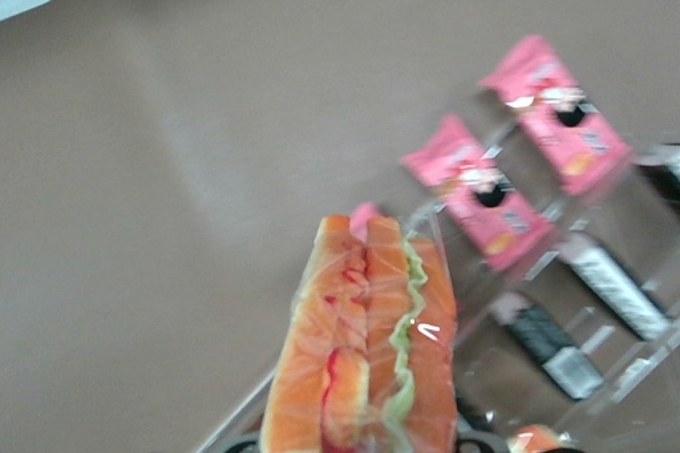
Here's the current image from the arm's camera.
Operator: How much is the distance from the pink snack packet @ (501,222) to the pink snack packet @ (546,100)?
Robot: They're about 10.1 centimeters apart.
